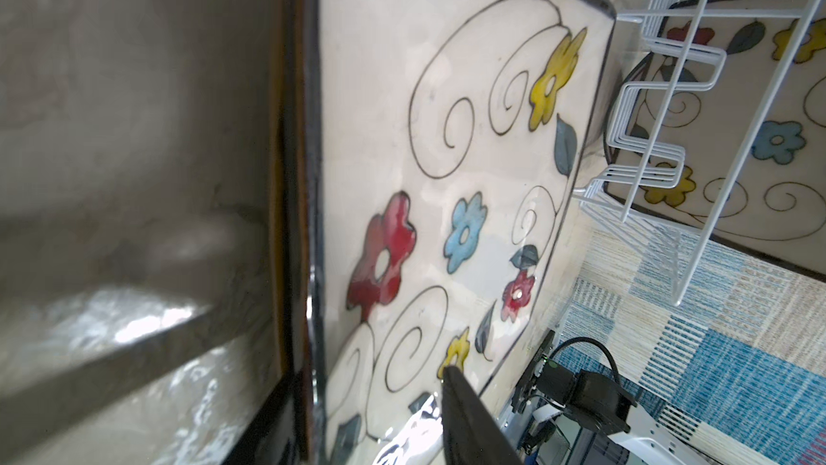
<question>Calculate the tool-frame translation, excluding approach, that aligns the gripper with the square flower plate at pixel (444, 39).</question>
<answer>right 1.7 centimetres, then up 8.5 centimetres</answer>
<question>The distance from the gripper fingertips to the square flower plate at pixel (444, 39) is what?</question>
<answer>9.1 centimetres</answer>
